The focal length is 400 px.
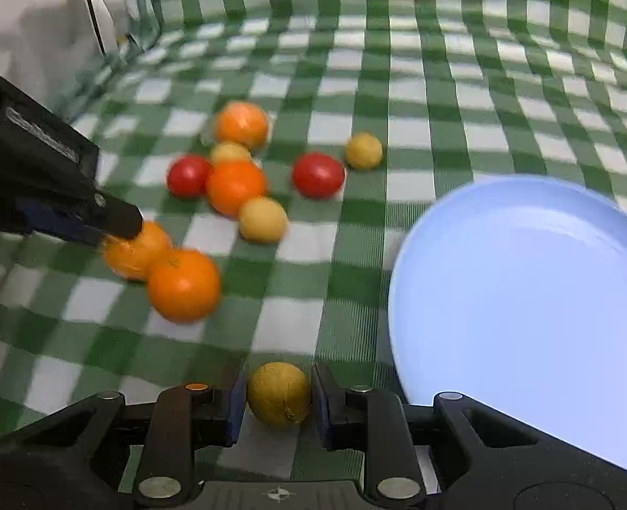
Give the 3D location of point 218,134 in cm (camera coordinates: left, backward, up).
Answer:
(6.8, -28.1, 8.8)

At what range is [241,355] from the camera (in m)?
0.193

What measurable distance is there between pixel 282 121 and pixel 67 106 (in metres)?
0.240

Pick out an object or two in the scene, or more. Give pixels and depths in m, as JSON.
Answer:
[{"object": "small lemon", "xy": [279, 394], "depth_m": 0.129}]

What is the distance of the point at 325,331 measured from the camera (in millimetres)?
196

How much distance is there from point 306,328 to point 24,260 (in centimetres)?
20.4

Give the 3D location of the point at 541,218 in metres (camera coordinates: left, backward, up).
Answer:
(-0.143, -0.225, 0.024)

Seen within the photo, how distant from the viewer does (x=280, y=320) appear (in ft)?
0.668

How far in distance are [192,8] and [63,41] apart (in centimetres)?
18.9

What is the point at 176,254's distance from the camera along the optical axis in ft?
0.655

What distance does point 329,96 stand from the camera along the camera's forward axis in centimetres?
33.1

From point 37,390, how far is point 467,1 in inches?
22.93

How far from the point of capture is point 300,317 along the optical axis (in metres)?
0.203

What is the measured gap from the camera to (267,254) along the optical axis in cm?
23.5

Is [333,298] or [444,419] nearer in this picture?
[444,419]

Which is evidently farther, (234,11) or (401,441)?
(234,11)

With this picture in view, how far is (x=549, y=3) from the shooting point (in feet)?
1.266

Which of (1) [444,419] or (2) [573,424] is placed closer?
(1) [444,419]
